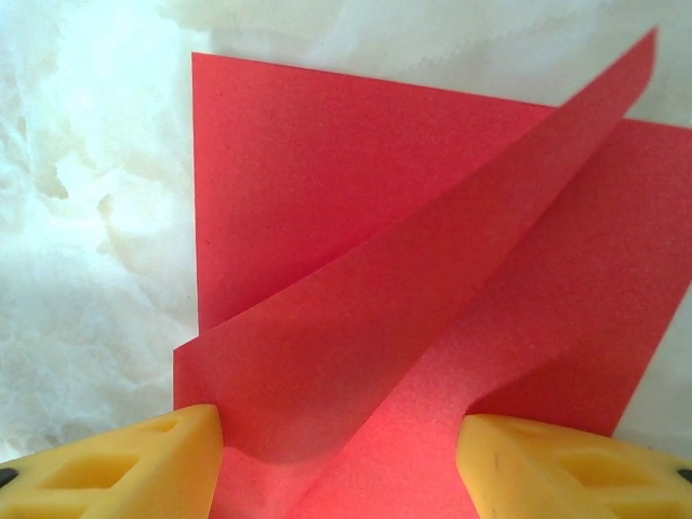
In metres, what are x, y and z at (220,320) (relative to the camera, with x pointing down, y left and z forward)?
(0.015, 0.032, 0.109)

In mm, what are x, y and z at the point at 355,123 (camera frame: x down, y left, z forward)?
(-26, -2, 78)

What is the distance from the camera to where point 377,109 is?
0.076 meters

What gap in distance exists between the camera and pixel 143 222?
0.362ft

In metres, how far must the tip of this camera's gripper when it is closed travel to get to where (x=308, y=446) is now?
0.019

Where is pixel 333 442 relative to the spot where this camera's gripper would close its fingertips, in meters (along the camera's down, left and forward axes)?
(0.009, 0.004, 0.012)

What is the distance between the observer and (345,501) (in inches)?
4.42

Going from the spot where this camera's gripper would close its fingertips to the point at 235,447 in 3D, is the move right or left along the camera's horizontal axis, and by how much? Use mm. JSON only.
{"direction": "left", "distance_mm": 29}

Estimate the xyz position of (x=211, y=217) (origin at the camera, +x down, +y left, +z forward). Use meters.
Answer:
(-0.011, 0.032, 0.100)

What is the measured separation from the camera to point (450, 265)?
3.13 inches

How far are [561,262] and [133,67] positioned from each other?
0.099 metres

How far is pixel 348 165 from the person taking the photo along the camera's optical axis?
8.2cm

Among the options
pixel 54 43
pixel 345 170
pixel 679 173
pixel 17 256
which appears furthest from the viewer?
pixel 17 256

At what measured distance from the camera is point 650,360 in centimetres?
7.1

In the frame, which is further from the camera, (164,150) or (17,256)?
(17,256)

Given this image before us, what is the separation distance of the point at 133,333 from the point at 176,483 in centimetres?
6.9

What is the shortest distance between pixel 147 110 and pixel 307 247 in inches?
1.96

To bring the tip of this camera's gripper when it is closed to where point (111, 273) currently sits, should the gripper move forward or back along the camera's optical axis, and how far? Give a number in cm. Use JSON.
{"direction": "forward", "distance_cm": 2.9}

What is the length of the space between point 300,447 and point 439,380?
4.1 cm

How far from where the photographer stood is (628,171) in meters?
0.064

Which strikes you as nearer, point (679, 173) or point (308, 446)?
point (679, 173)

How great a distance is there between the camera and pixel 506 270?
0.250 ft

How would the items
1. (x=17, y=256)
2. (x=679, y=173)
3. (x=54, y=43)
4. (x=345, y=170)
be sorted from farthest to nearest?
1. (x=17, y=256)
2. (x=54, y=43)
3. (x=345, y=170)
4. (x=679, y=173)

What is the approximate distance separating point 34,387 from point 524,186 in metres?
0.191

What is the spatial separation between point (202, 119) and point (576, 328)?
85 mm

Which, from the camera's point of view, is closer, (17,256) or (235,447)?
(235,447)

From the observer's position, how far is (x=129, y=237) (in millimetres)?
115
